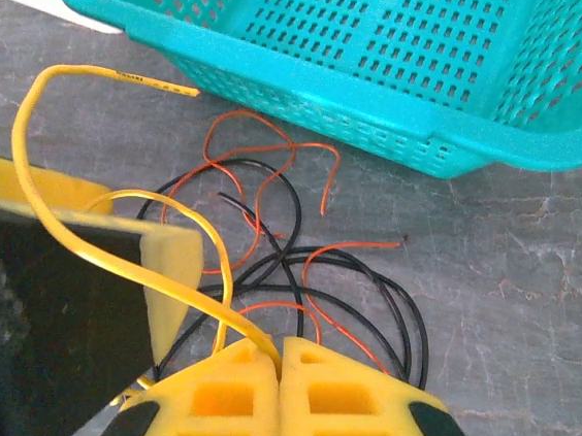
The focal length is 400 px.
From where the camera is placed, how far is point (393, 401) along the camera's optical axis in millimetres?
65

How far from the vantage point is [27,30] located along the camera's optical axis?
1.062ft

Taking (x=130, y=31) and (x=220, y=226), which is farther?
(x=220, y=226)

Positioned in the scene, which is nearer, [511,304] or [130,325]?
[130,325]

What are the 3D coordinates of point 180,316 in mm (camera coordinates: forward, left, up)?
(113, 31, -28)

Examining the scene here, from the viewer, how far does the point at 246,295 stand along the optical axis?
0.781 ft

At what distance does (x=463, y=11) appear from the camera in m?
0.283

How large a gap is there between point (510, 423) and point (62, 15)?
40.5cm

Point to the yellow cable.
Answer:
(22, 156)

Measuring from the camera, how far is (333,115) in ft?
0.694

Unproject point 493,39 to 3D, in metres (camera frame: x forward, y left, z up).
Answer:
(0.273, -0.139, 0.122)

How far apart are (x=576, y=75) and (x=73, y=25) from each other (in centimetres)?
34.9

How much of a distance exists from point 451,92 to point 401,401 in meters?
0.250

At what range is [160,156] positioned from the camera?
0.273 metres

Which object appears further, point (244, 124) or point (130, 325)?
point (244, 124)

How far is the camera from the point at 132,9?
17.7cm

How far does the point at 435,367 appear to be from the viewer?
217mm
